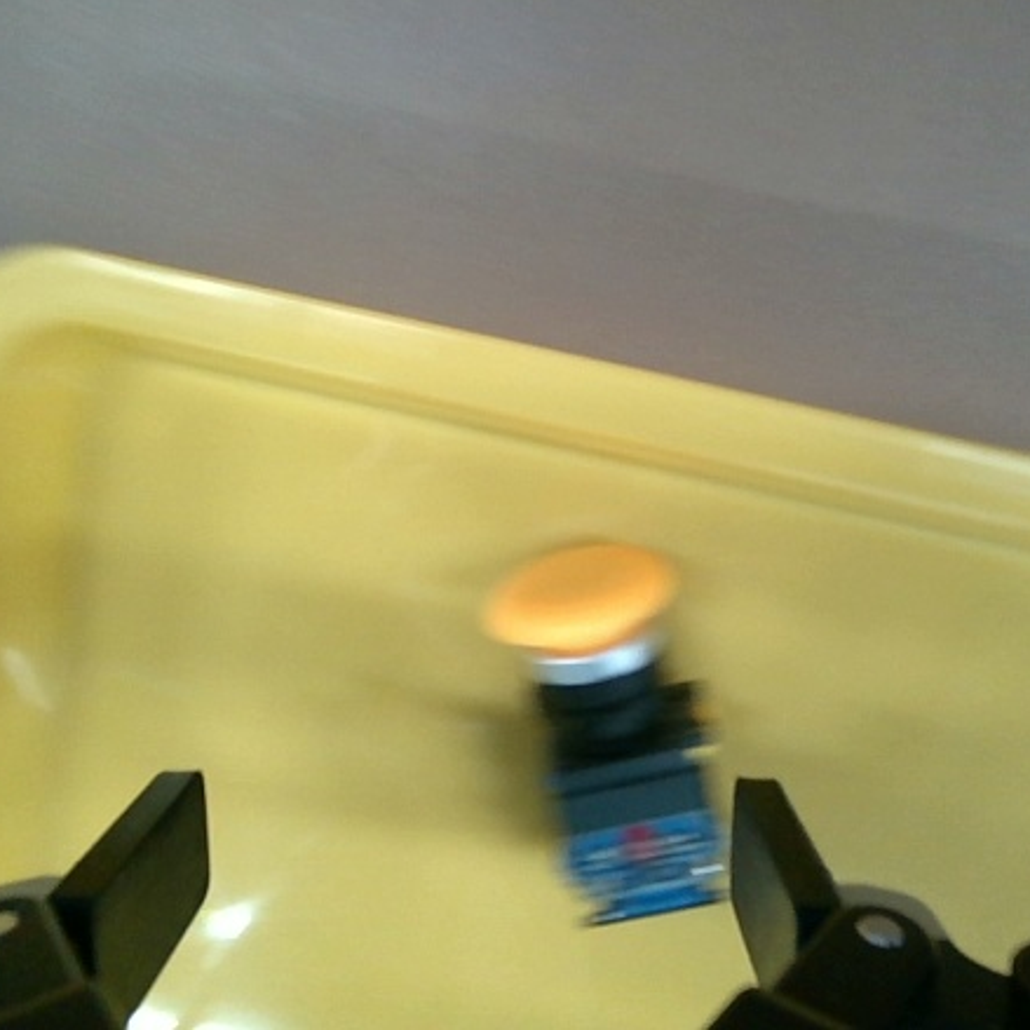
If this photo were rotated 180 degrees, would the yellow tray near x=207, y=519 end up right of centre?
yes
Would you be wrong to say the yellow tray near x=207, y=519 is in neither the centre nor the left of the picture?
yes
